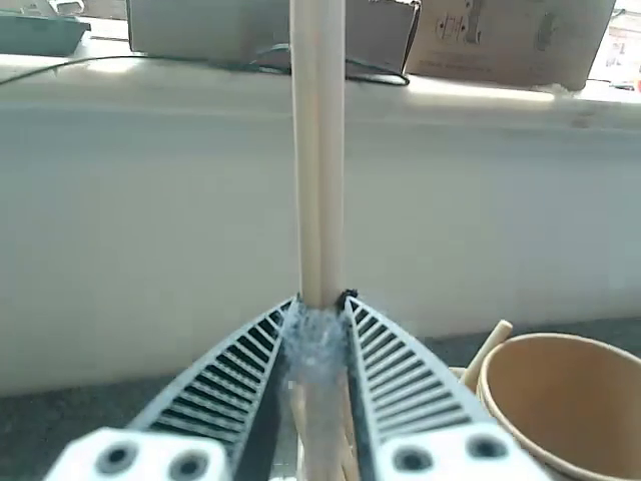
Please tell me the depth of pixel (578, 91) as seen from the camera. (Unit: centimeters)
Depth: 42.0 cm.
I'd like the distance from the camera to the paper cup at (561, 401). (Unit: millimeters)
The depth is 203 mm.
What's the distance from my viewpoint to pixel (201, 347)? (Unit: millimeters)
415 mm from the camera.
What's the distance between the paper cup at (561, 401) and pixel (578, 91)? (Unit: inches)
Close to 13.0 in.
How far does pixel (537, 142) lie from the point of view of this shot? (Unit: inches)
About 16.6 in.
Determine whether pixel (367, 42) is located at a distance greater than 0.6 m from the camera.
no
